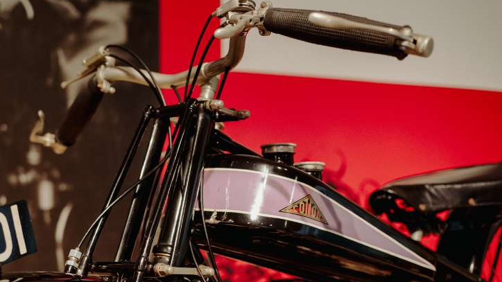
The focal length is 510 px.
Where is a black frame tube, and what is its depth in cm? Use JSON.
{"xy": [115, 189], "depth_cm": 82.9}
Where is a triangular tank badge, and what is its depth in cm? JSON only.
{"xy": [305, 209], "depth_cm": 88.1}
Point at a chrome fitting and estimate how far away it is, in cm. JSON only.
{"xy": [182, 271], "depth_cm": 75.1}
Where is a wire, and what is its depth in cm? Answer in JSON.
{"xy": [122, 197], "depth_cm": 76.4}
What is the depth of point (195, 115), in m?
0.822
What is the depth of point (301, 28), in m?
0.695
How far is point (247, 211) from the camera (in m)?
0.845
